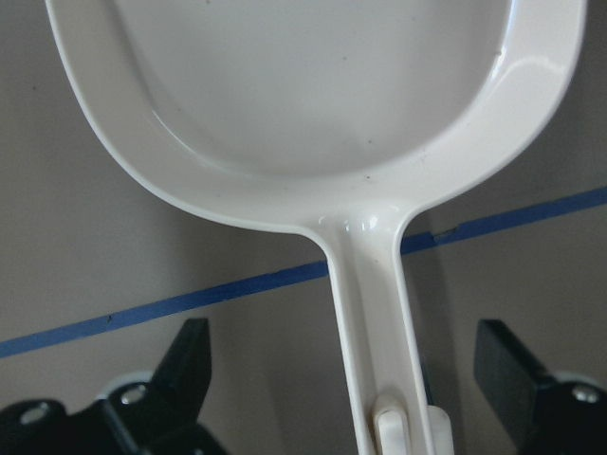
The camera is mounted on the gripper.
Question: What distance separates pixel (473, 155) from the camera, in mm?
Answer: 212 millimetres

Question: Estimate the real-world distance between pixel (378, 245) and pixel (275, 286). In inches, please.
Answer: 3.5 inches

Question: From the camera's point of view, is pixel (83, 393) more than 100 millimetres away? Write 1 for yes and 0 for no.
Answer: 1

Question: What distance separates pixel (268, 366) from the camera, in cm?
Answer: 27.0 centimetres

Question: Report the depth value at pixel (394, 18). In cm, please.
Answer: 22.4 centimetres

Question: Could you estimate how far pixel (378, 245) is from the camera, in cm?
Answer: 19.0 centimetres

